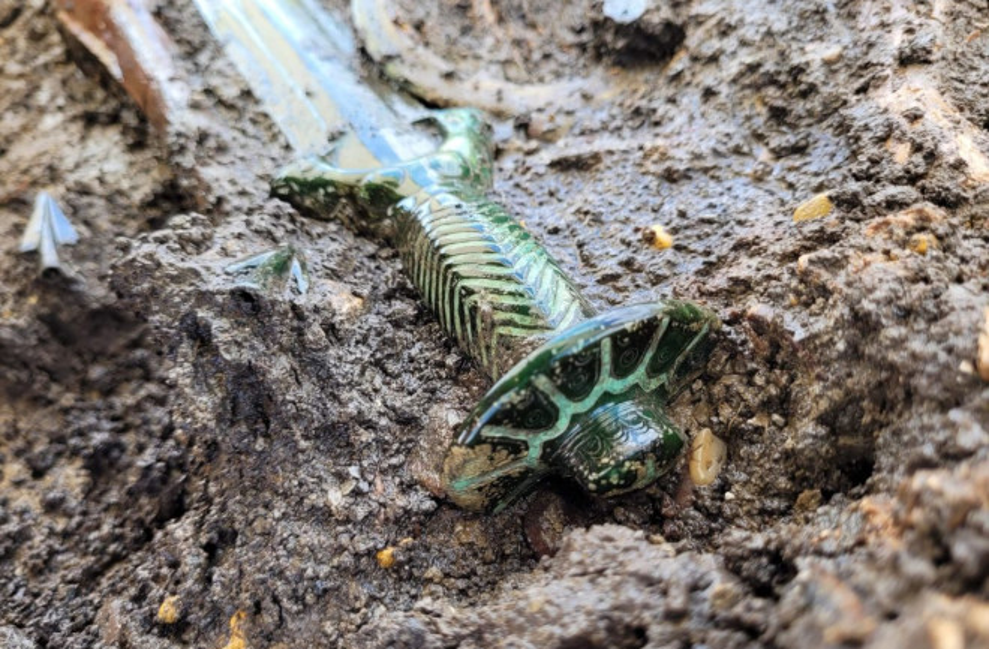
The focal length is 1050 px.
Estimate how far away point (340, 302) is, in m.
0.216
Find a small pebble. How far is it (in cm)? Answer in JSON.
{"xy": [706, 457], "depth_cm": 18.5}
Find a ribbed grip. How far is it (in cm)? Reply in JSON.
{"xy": [484, 275], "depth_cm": 20.0}
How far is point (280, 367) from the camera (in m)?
0.206
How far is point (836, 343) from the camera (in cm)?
17.4
